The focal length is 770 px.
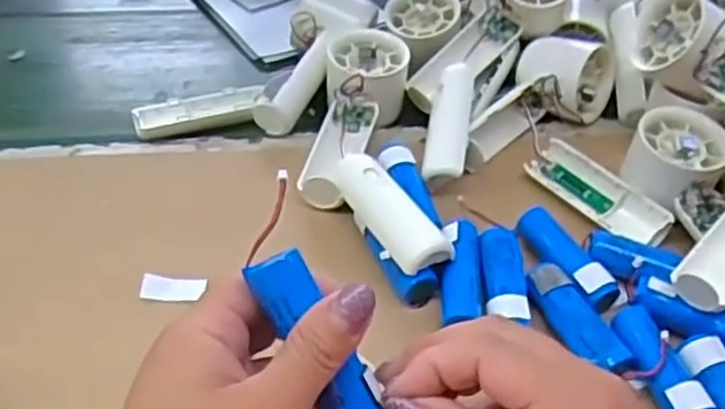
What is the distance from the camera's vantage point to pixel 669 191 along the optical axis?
0.471 metres

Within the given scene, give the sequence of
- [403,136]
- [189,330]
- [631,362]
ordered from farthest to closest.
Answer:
1. [403,136]
2. [631,362]
3. [189,330]

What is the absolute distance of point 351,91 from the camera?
1.731 ft

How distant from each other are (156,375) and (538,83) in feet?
1.228

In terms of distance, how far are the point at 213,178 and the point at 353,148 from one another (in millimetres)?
96

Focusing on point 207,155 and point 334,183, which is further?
point 207,155

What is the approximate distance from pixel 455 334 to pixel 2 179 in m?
0.329

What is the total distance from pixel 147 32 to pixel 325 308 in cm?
44.4

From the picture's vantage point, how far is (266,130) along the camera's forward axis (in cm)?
53.5

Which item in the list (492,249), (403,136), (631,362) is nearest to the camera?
(631,362)

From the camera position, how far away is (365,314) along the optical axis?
10.44 inches

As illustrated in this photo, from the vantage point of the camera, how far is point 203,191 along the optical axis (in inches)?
19.43

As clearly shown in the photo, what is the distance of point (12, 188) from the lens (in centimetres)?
47.5

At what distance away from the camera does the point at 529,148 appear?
52.3cm

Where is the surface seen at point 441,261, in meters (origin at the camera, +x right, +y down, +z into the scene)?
(0.044, 0.032, 0.427)

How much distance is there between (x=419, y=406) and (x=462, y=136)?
25.2 cm

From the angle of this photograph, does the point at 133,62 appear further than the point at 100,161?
Yes

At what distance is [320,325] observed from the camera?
0.266m

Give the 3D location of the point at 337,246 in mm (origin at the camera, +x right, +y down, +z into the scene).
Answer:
(-15, 25, 461)

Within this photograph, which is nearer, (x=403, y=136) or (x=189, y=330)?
(x=189, y=330)

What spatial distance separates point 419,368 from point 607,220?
0.259 meters

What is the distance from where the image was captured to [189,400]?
0.248 metres

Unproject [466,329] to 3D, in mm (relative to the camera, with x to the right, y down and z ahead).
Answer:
(39, 47, 291)
